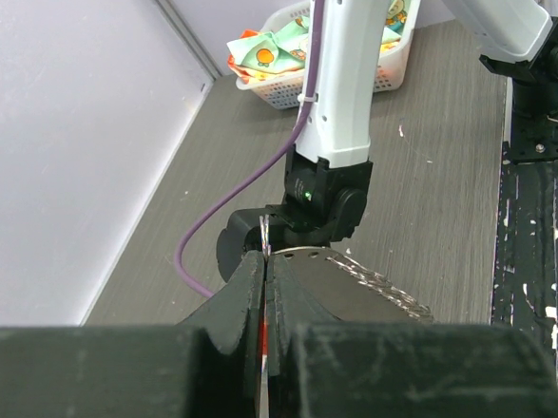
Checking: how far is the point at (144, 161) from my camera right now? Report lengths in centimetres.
The camera sees the point at (144, 161) at a depth of 96.5 cm.
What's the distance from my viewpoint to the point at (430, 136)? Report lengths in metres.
The camera sees the point at (430, 136) at a depth of 0.654 m.
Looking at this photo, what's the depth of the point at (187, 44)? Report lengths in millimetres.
The camera is separated from the point at (187, 44) by 1068 mm.
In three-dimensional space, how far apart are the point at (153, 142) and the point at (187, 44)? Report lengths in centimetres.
The actual distance between the point at (153, 142) and the point at (187, 44) is close to 28.9 cm.
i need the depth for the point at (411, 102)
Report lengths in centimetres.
The depth of the point at (411, 102) is 71.9 cm.
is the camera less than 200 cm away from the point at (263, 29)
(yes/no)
yes
